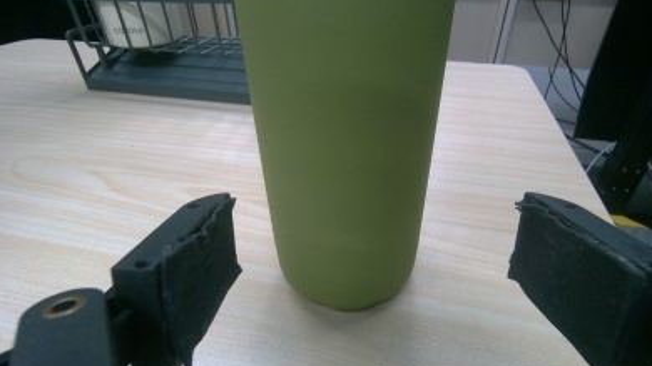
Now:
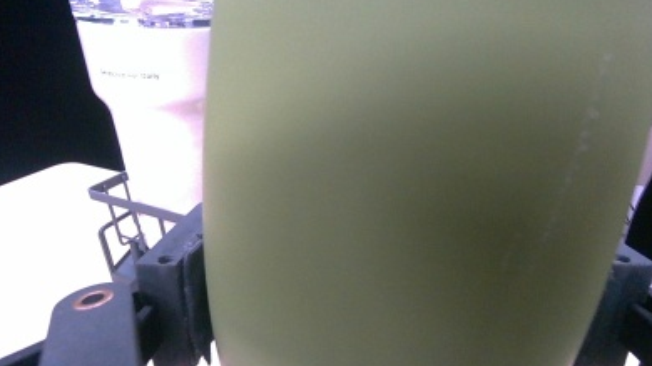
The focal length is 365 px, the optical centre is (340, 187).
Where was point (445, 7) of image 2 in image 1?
out of view
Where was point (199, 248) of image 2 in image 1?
on the gripper
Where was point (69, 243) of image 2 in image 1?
[44, 76]
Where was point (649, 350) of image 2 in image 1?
on the gripper
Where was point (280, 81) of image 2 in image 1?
out of view
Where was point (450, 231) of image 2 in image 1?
out of view
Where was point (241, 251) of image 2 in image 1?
out of view
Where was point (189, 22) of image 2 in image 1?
out of view
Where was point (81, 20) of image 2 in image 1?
out of view
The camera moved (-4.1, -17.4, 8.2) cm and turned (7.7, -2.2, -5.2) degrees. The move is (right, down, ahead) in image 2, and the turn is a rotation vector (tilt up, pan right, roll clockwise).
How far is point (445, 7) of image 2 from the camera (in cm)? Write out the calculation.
In image 1: out of view, so can't triangulate
Estimated depth ≈ 4.2 cm
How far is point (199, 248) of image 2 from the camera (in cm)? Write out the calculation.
In image 1: it moves with the camera, so can't triangulate
Estimated depth ≈ 7.6 cm
